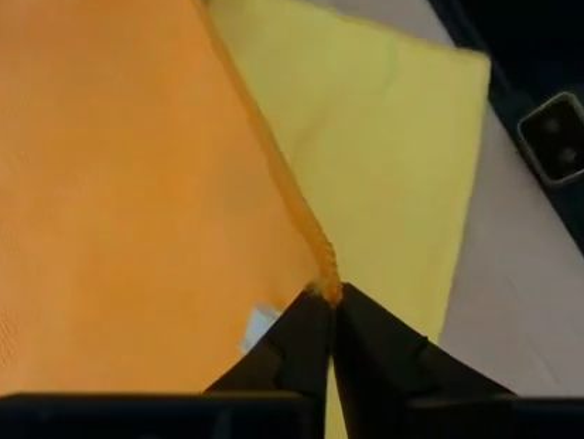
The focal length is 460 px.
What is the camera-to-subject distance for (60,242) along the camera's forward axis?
23.2cm

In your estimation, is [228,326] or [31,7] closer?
[228,326]

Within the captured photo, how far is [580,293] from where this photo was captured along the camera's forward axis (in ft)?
0.859

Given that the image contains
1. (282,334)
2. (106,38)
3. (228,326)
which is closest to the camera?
(282,334)

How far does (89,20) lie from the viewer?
0.264 meters

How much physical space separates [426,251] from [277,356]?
20.0 cm

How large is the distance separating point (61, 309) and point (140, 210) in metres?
0.062

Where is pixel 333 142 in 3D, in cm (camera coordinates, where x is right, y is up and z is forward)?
(2.3, 4.4, 26.4)

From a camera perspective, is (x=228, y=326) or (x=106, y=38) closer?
(x=228, y=326)

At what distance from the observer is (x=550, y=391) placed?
0.245m

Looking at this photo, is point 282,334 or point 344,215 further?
point 344,215

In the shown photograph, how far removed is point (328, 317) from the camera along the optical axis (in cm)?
8.8

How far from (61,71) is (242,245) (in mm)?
141

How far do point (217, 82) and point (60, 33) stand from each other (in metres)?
0.093

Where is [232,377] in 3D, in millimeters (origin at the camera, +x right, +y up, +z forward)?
(-8, -22, 62)

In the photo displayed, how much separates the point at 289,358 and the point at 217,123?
0.207 m

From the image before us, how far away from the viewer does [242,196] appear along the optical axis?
0.810 feet

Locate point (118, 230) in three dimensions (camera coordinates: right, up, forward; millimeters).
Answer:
(-90, -6, 236)

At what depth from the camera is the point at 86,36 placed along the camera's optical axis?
262mm

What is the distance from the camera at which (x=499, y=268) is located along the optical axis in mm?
260

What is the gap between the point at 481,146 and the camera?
0.277 metres

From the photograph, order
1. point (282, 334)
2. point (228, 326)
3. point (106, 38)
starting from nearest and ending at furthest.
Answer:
point (282, 334) < point (228, 326) < point (106, 38)

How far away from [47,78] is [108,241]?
10.0 cm
